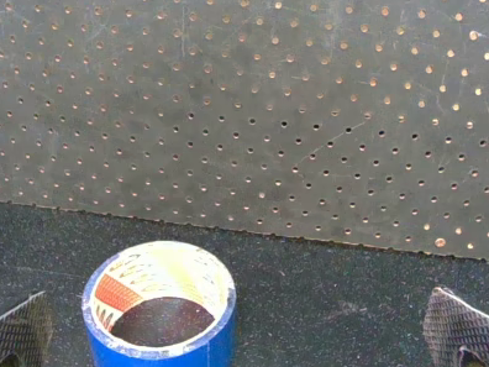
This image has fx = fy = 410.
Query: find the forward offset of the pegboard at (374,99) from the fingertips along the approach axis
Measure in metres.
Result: Along the gripper's pointing direction, the pegboard at (374,99) lies ahead of the fingertips by 0.23 m.
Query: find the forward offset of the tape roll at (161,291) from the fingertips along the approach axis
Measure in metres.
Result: Along the gripper's pointing direction, the tape roll at (161,291) lies ahead of the fingertips by 0.14 m.
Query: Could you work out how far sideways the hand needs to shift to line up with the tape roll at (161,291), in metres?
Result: To line the gripper up with the tape roll at (161,291), it needs to move 0.06 m left.
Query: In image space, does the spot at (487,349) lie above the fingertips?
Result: No.
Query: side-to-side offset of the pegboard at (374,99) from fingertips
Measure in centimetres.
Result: To line the gripper up with the pegboard at (374,99), it needs to move 10 cm right.
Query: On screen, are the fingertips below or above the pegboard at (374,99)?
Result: In the picture, the fingertips are below the pegboard at (374,99).
